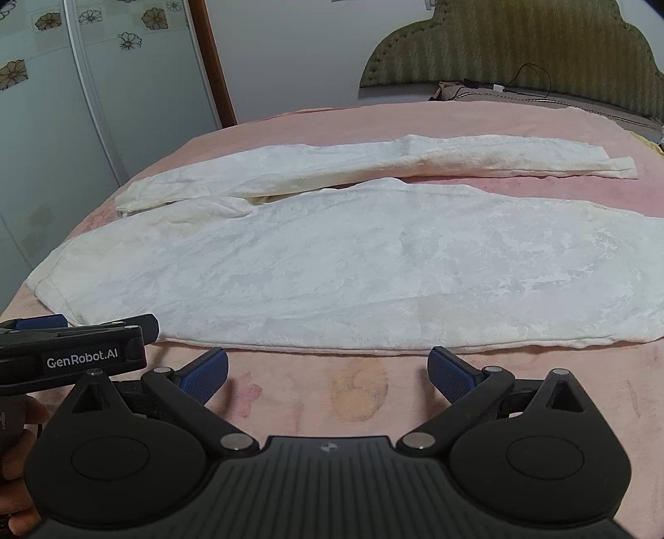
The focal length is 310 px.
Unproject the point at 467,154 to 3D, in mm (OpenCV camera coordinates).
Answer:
(130, -117, 258)

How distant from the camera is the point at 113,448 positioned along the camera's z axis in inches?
1.75

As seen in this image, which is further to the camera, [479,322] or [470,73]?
[470,73]

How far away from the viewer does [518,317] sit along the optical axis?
5.03 inches

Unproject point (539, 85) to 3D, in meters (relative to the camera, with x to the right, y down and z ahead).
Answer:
(1.030, -0.948, 1.048)

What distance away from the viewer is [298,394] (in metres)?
0.13

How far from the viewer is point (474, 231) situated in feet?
0.63

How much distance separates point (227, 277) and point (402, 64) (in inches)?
57.60

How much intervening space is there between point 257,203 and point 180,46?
1.50m

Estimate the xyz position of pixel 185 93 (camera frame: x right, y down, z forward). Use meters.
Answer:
(-0.717, -0.898, 1.195)

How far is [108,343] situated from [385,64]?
1.55 meters

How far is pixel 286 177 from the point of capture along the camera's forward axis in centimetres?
29.0

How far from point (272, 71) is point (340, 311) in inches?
64.74

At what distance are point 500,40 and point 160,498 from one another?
169.0 centimetres

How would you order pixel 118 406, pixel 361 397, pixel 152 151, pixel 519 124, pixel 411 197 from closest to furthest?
pixel 118 406
pixel 361 397
pixel 411 197
pixel 519 124
pixel 152 151

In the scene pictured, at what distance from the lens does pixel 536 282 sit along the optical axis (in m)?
0.14

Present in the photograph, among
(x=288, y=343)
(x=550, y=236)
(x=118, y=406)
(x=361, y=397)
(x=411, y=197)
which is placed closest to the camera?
(x=118, y=406)

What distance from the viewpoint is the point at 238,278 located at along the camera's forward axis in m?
0.19

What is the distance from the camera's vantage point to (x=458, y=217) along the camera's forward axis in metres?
0.20

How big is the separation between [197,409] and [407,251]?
0.504ft

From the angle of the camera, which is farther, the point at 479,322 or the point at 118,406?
the point at 479,322

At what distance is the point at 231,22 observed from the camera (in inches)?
45.61
